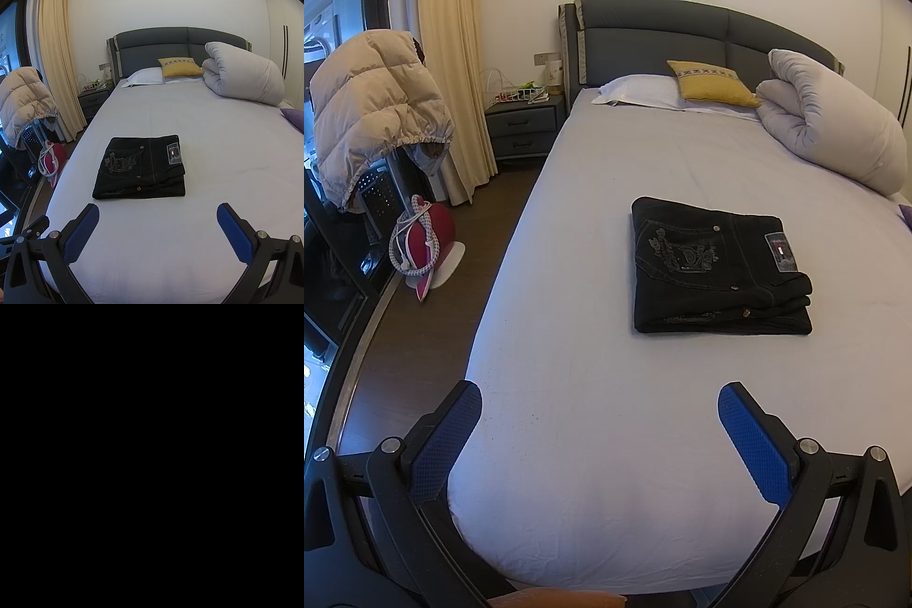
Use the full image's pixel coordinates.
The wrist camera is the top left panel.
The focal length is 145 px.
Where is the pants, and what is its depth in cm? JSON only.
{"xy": [141, 167], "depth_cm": 44.9}
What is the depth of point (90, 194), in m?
0.409
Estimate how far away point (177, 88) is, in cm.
114.8
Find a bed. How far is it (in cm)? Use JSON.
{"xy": [227, 163], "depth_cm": 46.0}
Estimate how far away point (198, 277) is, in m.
0.219
